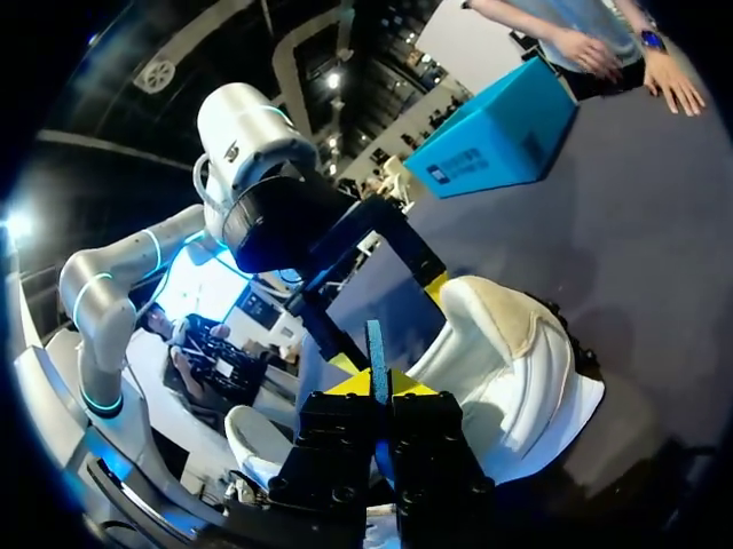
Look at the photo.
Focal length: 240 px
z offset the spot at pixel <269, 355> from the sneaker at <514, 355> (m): 3.3
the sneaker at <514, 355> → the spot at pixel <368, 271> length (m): 0.7
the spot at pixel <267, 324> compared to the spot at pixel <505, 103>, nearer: spot at pixel <505, 103>
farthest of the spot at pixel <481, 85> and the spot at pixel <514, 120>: spot at pixel <481, 85>
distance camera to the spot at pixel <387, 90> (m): 5.7
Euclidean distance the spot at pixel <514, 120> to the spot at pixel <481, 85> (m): 6.0
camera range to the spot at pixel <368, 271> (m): 0.8
